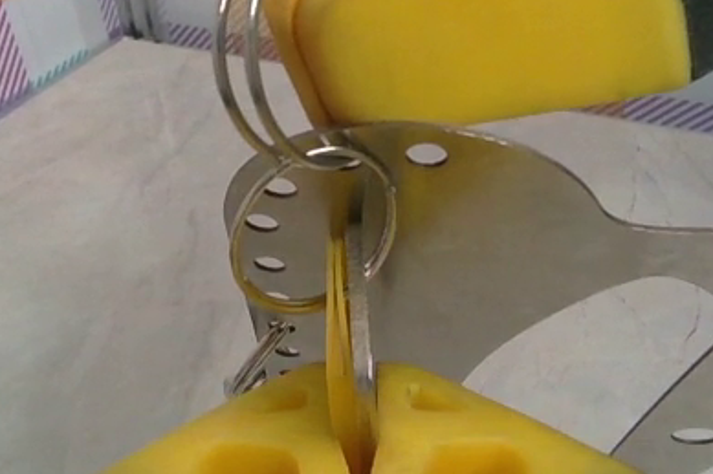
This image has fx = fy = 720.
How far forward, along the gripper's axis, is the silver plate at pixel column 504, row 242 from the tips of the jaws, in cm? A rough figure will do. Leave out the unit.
2
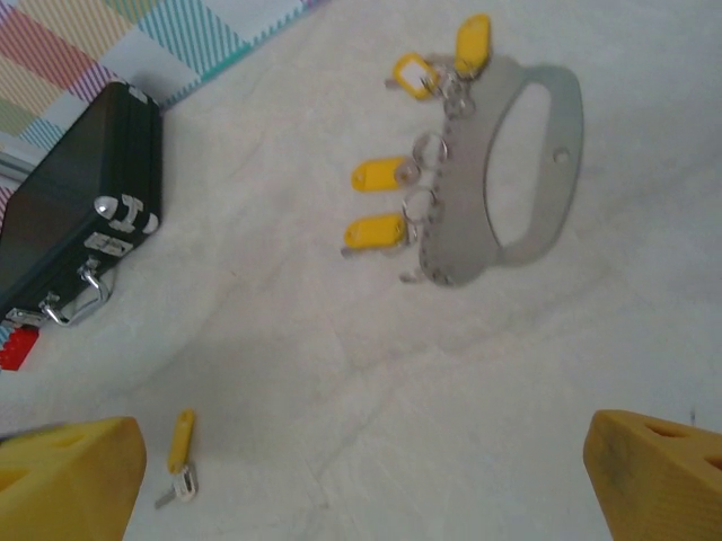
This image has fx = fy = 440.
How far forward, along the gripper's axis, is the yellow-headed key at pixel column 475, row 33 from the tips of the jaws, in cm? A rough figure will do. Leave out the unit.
26
